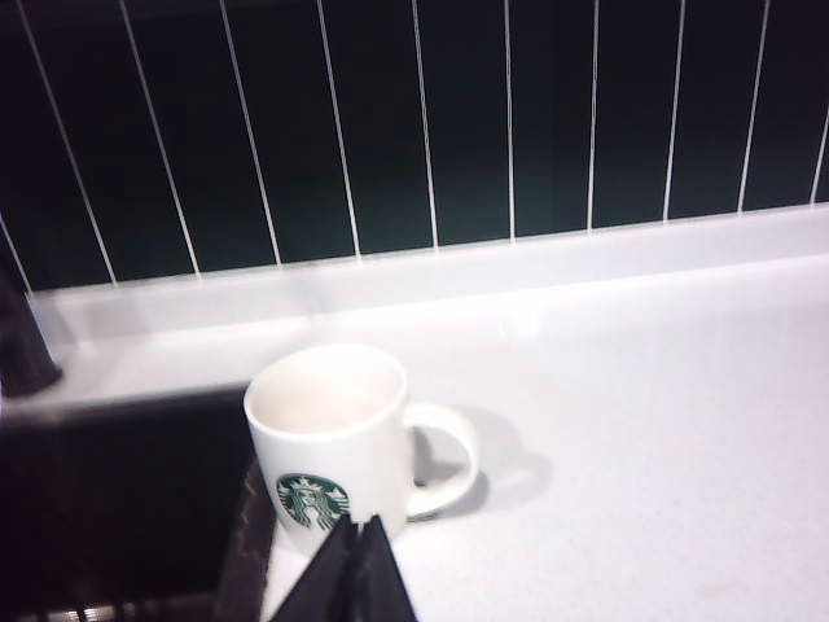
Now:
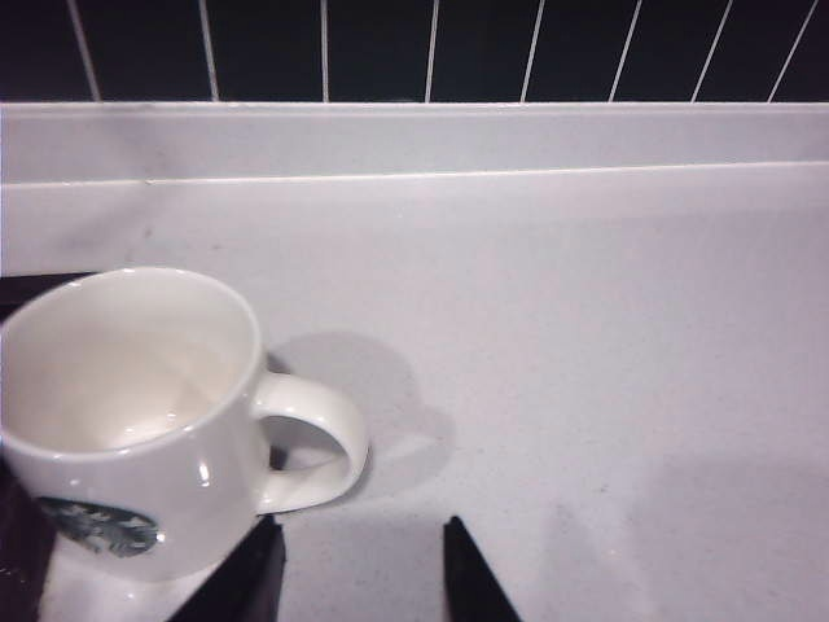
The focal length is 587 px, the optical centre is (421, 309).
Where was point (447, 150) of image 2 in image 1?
[533, 272]
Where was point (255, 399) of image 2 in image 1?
[404, 416]
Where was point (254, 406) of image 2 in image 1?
[404, 420]
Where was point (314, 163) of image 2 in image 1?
[430, 292]
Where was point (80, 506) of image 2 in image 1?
[305, 477]
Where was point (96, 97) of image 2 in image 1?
[278, 262]
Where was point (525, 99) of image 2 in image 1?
[591, 226]
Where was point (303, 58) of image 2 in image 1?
[419, 219]
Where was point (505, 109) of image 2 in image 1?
[576, 235]
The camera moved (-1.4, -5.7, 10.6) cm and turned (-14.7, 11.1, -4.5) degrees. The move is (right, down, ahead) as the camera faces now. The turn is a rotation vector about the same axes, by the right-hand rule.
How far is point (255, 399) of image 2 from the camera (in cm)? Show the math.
Match in image 1: (404, 416)
Lens distortion: small
Without the rotation = (404, 416) rotated by (14.7, -11.1, 4.5) degrees = (286, 258)
Shift in y = 258 - 399 = -141 px
Pixels from centre = 258 - 309 = -51 px
Depth = (focal length * move down - pixels from centre * move ahead) / shift = (587 * (-5.7) - (-51) * 10.6) / (-141) = (-3345.9 - (-540.6)) / (-141) = -2805.3 / (-141) = 19.9 cm
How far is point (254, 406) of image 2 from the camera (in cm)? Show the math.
Match in image 1: (404, 420)
Lens distortion: small
Without the rotation = (404, 420) rotated by (14.7, -11.1, 4.5) degrees = (286, 262)
Shift in y = 262 - 406 = -144 px
Pixels from centre = 262 - 309 = -47 px
Depth = (focal length * move down - pixels from centre * move ahead) / shift = (587 * (-5.7) - (-47) * 10.6) / (-144) = (-3345.9 - (-498.2)) / (-144) = -2847.7 / (-144) = 19.8 cm
